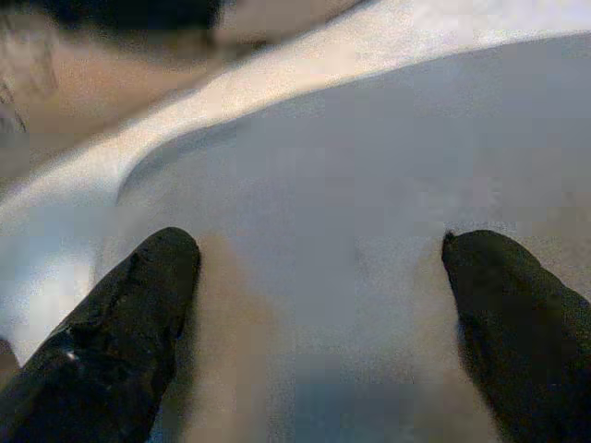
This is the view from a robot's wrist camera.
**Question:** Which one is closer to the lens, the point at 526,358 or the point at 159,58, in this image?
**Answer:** The point at 526,358, it seems.

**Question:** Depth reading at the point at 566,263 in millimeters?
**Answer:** Roughly 88 mm.

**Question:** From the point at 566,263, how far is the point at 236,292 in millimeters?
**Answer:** They're about 82 mm apart.

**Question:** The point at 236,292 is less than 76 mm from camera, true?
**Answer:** no

